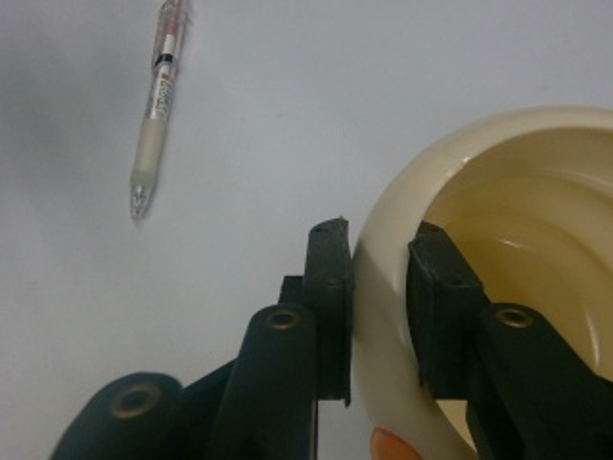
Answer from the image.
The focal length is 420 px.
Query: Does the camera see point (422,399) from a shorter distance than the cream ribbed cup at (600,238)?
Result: yes
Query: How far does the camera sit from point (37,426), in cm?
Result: around 19.1 centimetres
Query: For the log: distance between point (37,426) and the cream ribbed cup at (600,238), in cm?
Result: around 23.4 centimetres
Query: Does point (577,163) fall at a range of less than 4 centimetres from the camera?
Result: no
